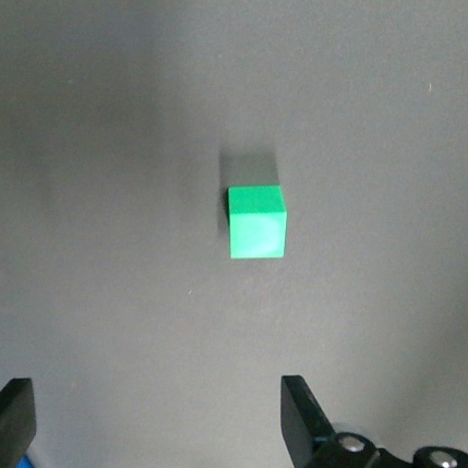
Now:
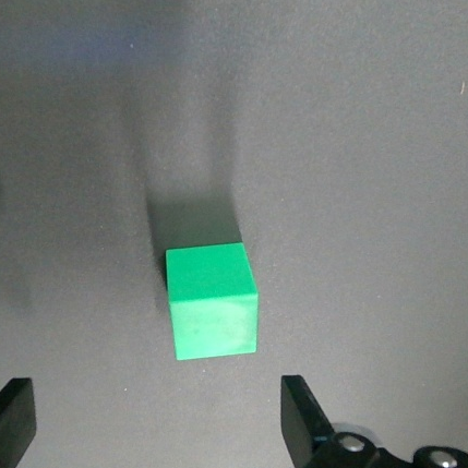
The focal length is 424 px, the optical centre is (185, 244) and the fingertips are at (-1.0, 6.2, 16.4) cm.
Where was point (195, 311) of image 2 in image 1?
[245, 222]
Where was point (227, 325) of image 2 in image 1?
[265, 234]
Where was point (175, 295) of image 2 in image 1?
[234, 211]
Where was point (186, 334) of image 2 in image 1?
[238, 238]
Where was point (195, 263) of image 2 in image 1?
[248, 194]
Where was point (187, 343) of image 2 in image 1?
[238, 245]
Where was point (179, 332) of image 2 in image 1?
[234, 236]
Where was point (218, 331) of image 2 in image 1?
[259, 238]
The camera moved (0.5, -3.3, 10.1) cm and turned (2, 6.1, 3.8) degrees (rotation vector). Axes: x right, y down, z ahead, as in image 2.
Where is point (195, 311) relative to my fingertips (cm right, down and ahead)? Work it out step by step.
In image 1: (245, 222)
Lens distortion: small
With the camera's turn undone = (245, 222) rotated by (-2, -6.1, -3.8) degrees = (198, 235)
Shift in y = 235 - 311 = -76 px
Pixels from centre = 235 - 244 = -9 px
Depth = (focal length · move down - pixels from centre · move ahead) / shift = (424 · (-3.3) - (-9) · 10.1) / (-76) = (-1399.2 - (-90.9)) / (-76) = -1308.3 / (-76) = 17.2 cm
Right of the camera = (x - centre x) · depth / focal length = (195 - 185) · 17.2 / 424 = 0.4 cm
Down from the camera = (y - centre y) · depth / focal length = (311 - 244) · 17.2 / 424 = 2.7 cm
Offset = (right, down, depth) - fingertips = (0.4, 2.7, 17.2) - (-1.0, 6.2, 16.4) = (1.4, -3.5, 0.8) cm
Between the fingers? no
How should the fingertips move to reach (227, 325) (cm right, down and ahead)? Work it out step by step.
In image 1: (265, 234)
Lens distortion: small
With the camera's turn undone = (265, 234) rotated by (-2, -6.1, -3.8) degrees = (219, 245)
Shift in y = 245 - 325 = -80 px
Pixels from centre = 245 - 244 = 1 px
Depth = (focal length · move down - pixels from centre · move ahead) / shift = (424 · (-3.3) - 1 · 10.1) / (-80) = (-1399.2 - 10.1) / (-80) = -1409.3 / (-80) = 17.6 cm
Right of the camera = (x - centre x) · depth / focal length = (227 - 185) · 17.6 / 424 = 1.7 cm
Down from the camera = (y - centre y) · depth / focal length = (325 - 244) · 17.6 / 424 = 3.4 cm
Offset = (right, down, depth) - fingertips = (1.7, 3.4, 17.6) - (-1.0, 6.2, 16.4) = (2.7, -2.8, 1.2) cm
Between the fingers? no
